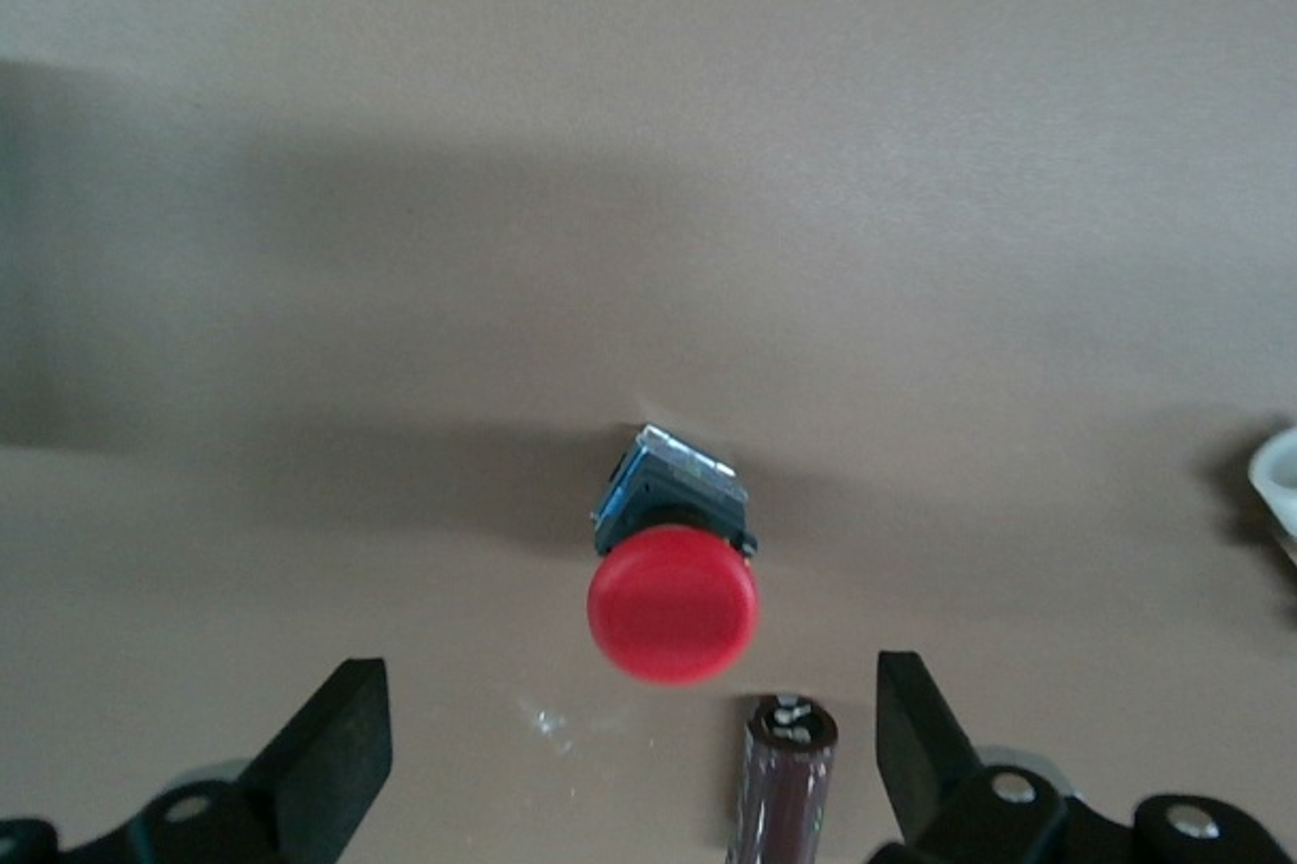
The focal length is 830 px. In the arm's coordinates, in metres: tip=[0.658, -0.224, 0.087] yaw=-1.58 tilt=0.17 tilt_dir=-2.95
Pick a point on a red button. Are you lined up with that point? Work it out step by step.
Red button: pixel (673, 602)
Spot straight below the gripper: (640, 609)
Offset right in the image ~ 0.007 m
Offset up in the image ~ 0.002 m
Image right, in the arm's axes = (cos(yaw), sin(yaw)) = (cos(-1.58), sin(-1.58)) = (-0.009, -1.000)
Image up, in the arm's axes = (-sin(yaw), cos(yaw)) = (1.000, -0.009)
Move = offset right * image right + offset up * image up = 0.007 * (-0.009, -1.000) + 0.002 * (1.000, -0.009) = (0.002, -0.007) m
New position = tip + move = (0.658, -0.224) + (0.002, -0.007) = (0.660, -0.231) m
Length of the move = sqrt(0.002**2 + (-0.007)**2) = 0.007 m
Lined up (within 0.02 m)? 0.007 < 0.02, so yes
